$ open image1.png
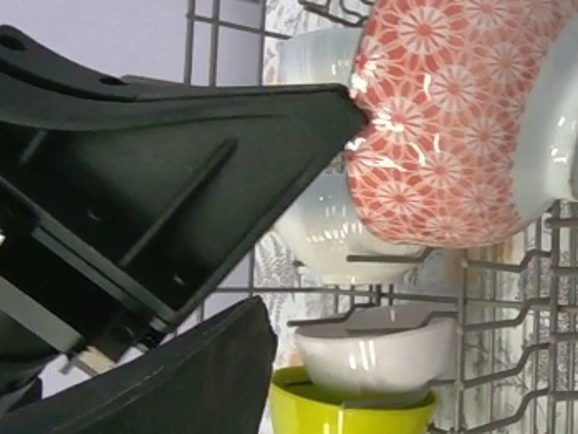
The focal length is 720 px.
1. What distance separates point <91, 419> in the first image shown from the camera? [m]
0.090 m
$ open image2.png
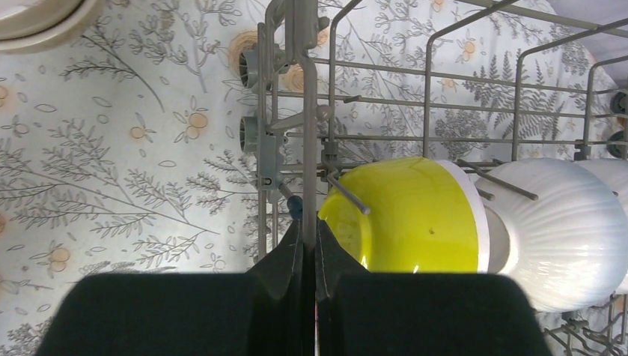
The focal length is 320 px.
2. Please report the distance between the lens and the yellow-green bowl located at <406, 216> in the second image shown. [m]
0.160 m
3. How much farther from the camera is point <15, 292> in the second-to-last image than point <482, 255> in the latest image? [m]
0.054 m
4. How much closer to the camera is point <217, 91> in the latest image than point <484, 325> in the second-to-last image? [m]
0.211 m
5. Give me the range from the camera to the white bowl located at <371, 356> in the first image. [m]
0.428 m
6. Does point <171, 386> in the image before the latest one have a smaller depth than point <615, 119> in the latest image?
yes
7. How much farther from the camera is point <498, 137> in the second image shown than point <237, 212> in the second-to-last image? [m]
0.131 m
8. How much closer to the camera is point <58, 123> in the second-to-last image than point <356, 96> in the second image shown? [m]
0.068 m
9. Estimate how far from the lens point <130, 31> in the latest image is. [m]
0.221 m
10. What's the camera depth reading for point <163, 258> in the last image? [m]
0.242 m
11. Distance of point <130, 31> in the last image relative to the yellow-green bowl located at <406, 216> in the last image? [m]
0.218 m
